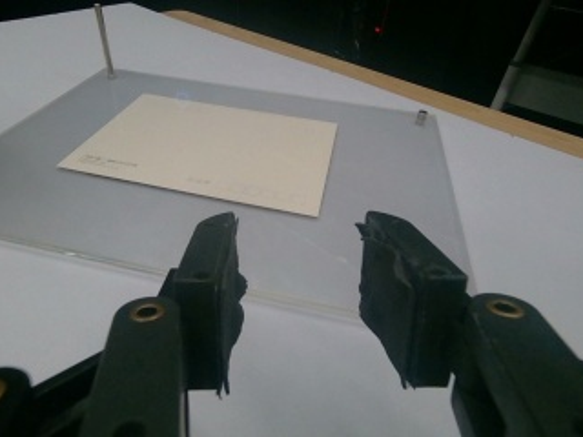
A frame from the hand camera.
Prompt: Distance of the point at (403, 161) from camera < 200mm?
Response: no

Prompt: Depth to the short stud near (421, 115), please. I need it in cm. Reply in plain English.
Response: The range from the camera to the short stud near (421, 115) is 38.3cm.

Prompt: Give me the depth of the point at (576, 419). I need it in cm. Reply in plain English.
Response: The camera sees the point at (576, 419) at a depth of 4.9cm.

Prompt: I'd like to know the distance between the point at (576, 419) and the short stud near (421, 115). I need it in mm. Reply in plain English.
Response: Taking depth into account, the point at (576, 419) and the short stud near (421, 115) are 366mm apart.

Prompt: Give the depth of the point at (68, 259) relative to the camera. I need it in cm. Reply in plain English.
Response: The estimated depth of the point at (68, 259) from the camera is 20.5cm.

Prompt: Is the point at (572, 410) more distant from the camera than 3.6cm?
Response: yes

